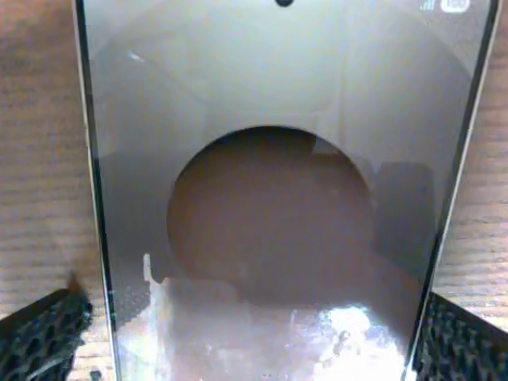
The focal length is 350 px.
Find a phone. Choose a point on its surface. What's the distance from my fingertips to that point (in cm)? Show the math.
Where the fingertips would meet: at (243, 310), depth ~ 9.5 cm
Phone: at (281, 100), depth ~ 7.8 cm
Forward = object depth - fingertip depth = 7.8 - 9.5 = -1.7 cm
Right of the fingertips ~ 0.9 cm
Down from the fingertips ~ -5.3 cm
Total distance = sqrt(forward**2 + right**2 + down**2) = sqrt((-1.7)**2 + 0.9**2 + (-5.3)**2) = 5.6 cm
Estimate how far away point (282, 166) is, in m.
0.083
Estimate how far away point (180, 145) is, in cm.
8.2
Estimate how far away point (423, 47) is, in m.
0.075
